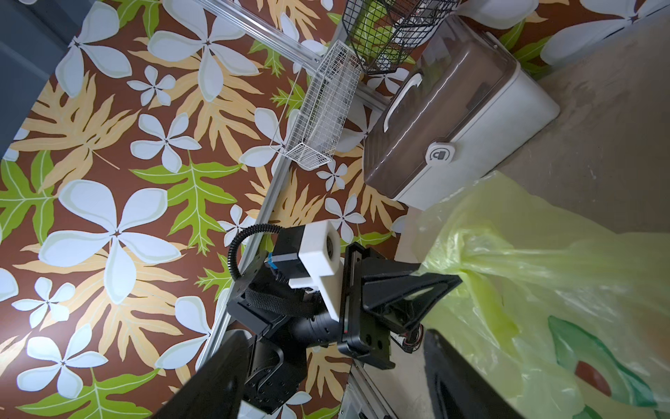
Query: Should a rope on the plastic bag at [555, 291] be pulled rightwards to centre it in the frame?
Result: no
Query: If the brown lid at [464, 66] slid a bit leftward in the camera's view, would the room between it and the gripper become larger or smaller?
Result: smaller
